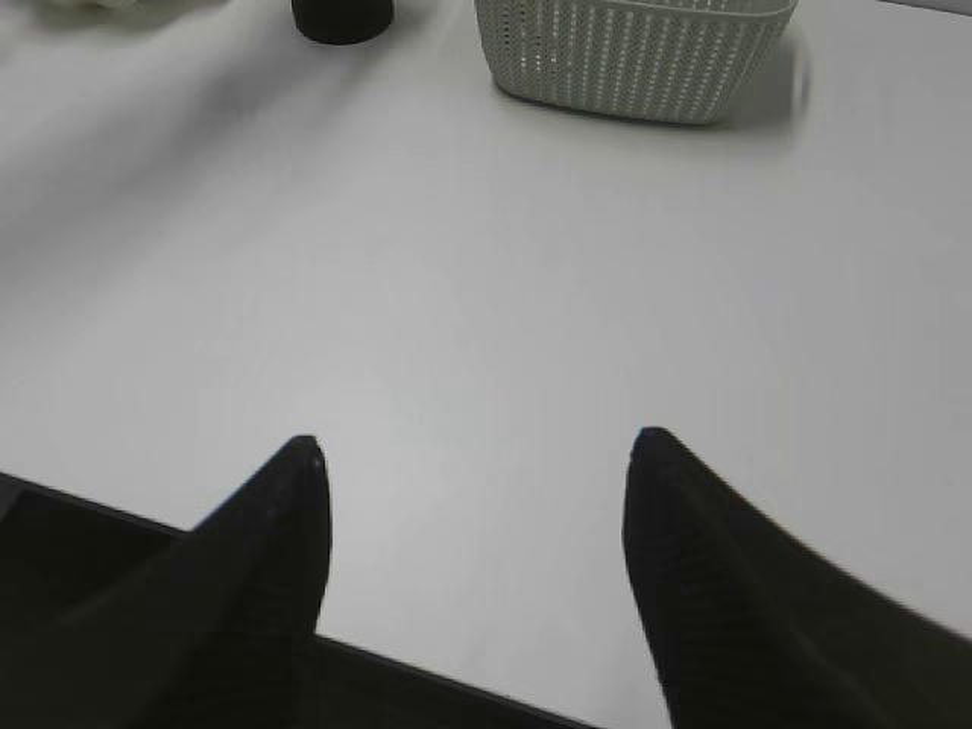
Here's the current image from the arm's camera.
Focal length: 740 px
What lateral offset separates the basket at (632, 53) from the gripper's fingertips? 10.1 centimeters right
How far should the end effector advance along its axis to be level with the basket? 39.4 centimeters
